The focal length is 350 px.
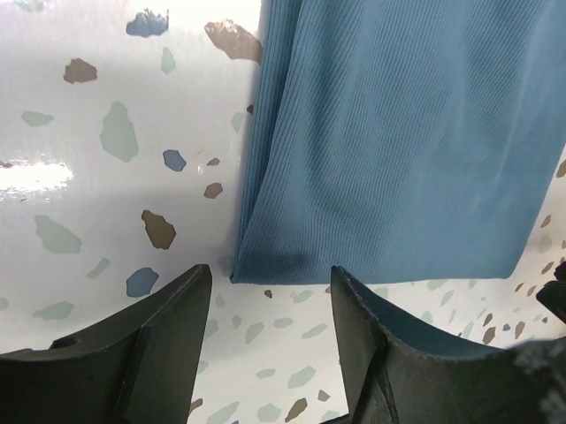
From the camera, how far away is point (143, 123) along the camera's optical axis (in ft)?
0.42

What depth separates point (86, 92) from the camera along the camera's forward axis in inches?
4.64

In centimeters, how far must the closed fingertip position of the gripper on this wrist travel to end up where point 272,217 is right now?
2.8

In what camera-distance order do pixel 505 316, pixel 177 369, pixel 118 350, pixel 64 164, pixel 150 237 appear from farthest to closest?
pixel 505 316 > pixel 150 237 > pixel 64 164 > pixel 177 369 > pixel 118 350

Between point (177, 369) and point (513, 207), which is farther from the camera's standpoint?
point (513, 207)

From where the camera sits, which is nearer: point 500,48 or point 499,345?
point 500,48

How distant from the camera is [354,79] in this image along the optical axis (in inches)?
6.10

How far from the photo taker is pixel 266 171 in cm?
15.5

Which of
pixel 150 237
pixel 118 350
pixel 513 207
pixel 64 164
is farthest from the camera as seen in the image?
pixel 513 207

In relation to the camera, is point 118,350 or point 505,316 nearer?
point 118,350

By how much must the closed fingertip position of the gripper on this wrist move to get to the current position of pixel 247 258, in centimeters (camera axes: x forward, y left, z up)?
(1.5, 1.1, 0.4)

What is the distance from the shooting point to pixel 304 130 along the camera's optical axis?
0.508ft

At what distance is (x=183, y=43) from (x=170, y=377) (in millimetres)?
111

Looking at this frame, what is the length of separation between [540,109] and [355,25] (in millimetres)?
144

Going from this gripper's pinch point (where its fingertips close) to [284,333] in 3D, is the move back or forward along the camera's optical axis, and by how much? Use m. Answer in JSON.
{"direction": "forward", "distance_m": 0.048}

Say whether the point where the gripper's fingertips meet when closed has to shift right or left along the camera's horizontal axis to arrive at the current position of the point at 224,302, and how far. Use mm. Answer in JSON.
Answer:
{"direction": "left", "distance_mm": 24}

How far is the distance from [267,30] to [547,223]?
0.834 ft

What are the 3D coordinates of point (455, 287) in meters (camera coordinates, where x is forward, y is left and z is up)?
(0.244, -0.119, -0.052)

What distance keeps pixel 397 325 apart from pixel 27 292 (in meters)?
0.14

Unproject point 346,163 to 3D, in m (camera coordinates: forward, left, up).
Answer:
(0.170, -0.028, 0.025)

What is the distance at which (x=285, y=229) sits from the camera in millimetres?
169

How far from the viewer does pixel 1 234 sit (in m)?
0.12

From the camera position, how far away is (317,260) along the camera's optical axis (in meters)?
0.18

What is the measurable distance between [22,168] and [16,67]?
33 millimetres

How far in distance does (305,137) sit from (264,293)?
0.270 feet

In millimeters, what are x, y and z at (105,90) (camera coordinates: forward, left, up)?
(120, 64, 44)

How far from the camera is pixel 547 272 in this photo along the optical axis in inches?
11.34
